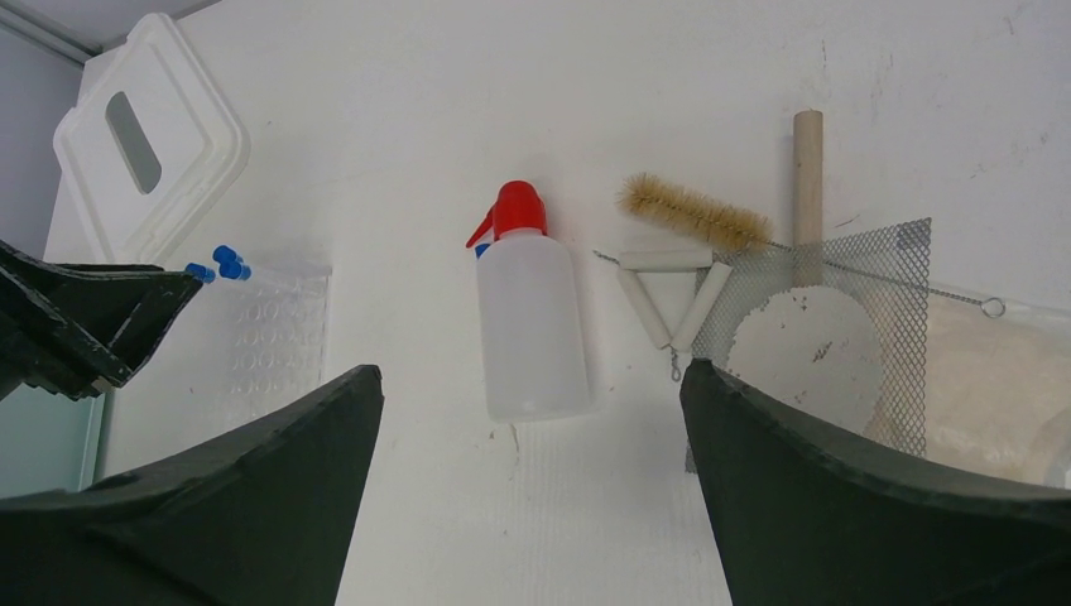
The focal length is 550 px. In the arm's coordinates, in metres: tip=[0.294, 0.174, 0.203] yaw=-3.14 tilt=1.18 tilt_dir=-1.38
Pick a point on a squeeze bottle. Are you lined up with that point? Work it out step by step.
Squeeze bottle: pixel (526, 283)
Where the gripper would land if lowered straight down: (669, 413)
Error right in the image ≈ -0.067 m
Error up in the image ≈ 0.073 m
Image right, in the arm's axes = (cos(yaw), sin(yaw)) = (cos(-3.14), sin(-3.14)) = (-1.000, -0.002)
Image up, in the arm's axes = (-sin(yaw), cos(yaw)) = (0.002, -1.000)
Move = error right · image right + error up · image up = -0.067 · (-1.000, -0.002) + 0.073 · (0.002, -1.000) = (0.067, -0.073) m
Target = tip + move = (0.294, 0.174) + (0.067, -0.073) = (0.361, 0.101) m
Length of the move = √(0.067² + (-0.073)²) = 0.099 m
Lined up (within 0.02 m)? 0.099 ≥ 0.02, so no
